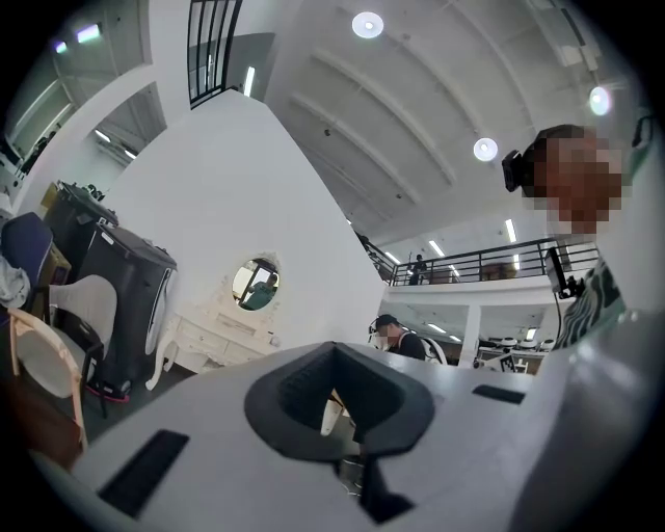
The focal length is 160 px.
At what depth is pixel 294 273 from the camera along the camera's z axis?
173.9 centimetres

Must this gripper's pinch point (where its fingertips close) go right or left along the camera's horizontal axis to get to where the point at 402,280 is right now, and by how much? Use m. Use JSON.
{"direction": "right", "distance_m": 2.315}

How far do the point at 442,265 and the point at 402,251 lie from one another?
318.0cm

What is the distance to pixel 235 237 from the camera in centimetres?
147.1

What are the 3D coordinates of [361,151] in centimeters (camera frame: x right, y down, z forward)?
(97.1, -387.2, 449.0)

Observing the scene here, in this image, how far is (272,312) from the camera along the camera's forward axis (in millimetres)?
1570

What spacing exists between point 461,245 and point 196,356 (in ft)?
24.558

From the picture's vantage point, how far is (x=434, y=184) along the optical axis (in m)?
4.517

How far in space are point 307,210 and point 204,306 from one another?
157.4 cm

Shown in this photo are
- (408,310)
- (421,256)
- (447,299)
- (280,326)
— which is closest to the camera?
(280,326)

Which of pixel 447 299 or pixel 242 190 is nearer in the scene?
pixel 242 190

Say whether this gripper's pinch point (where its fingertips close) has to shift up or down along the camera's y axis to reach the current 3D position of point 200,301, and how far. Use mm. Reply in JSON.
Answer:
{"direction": "down", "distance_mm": 284}

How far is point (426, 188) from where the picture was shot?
188.64 inches

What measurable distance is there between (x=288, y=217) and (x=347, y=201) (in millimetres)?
5471

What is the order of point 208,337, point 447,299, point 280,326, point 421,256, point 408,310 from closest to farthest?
point 208,337 < point 280,326 < point 447,299 < point 408,310 < point 421,256

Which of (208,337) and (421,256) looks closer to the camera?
(208,337)

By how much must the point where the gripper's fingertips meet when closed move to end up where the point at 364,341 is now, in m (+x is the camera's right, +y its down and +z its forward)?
(0.463, 1.037, 2.032)

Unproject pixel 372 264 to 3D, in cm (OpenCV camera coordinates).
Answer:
(63.1, -3.9, 239.1)

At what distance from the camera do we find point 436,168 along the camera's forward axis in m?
4.050

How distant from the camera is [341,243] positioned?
213.3cm

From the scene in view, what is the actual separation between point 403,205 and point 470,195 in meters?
2.478

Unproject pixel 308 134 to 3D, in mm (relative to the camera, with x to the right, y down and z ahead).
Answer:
(-815, -4536, 4389)

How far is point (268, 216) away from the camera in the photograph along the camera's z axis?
1668 mm

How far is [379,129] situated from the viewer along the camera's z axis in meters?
3.784

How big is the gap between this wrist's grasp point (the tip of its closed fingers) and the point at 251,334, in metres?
1.604

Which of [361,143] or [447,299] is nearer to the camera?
[447,299]

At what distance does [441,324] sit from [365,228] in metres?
5.463
